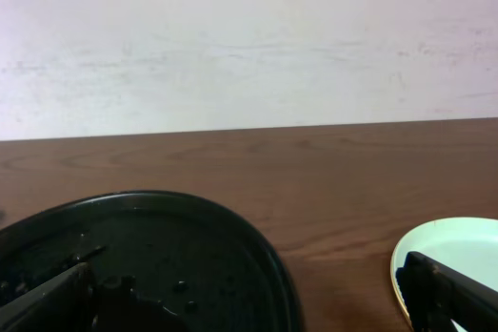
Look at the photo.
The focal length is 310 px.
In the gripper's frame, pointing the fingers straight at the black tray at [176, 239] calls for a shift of 0.072 metres to the left and 0.142 metres down.
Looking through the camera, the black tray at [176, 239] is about 0.344 metres away.
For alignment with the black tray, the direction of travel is left.
